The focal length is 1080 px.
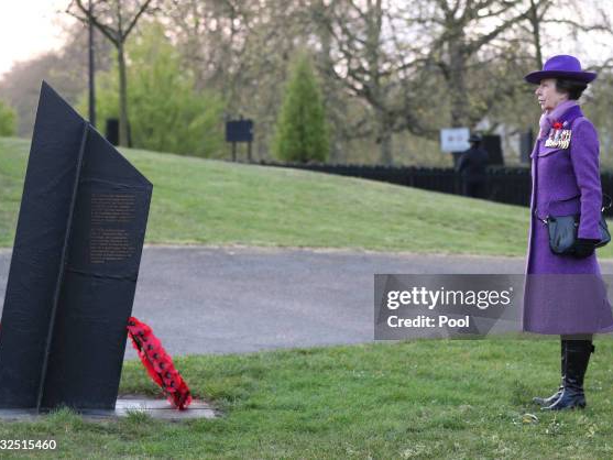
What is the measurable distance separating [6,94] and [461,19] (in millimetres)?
33929

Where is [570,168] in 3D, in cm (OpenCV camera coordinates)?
(153, -35, 624)

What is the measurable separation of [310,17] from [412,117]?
5.01m

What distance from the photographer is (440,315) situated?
710 cm

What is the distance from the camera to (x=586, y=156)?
20.1 feet

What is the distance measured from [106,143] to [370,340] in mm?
3635

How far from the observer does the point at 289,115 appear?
33567 mm

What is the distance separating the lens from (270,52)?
38791mm

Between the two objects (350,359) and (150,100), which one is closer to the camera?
(350,359)

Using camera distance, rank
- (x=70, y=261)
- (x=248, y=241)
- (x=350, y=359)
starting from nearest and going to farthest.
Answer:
(x=70, y=261)
(x=350, y=359)
(x=248, y=241)

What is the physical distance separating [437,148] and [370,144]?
10.4 ft

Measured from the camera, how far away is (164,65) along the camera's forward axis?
34812 mm

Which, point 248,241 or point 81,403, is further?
point 248,241

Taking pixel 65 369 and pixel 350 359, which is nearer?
pixel 65 369

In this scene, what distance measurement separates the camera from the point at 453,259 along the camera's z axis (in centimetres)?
1543

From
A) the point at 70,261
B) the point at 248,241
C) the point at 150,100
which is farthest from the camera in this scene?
the point at 150,100

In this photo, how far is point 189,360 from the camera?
7791 millimetres

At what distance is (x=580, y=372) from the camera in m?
6.37

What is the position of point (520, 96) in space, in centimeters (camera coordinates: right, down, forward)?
(745, -467, 3758)

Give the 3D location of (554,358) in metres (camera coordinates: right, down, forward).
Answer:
(1.88, 0.97, 8.18)

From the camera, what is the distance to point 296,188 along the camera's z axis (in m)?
21.8

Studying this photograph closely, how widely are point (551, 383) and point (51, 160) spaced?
3532 millimetres

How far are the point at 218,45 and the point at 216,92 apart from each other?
1.81m
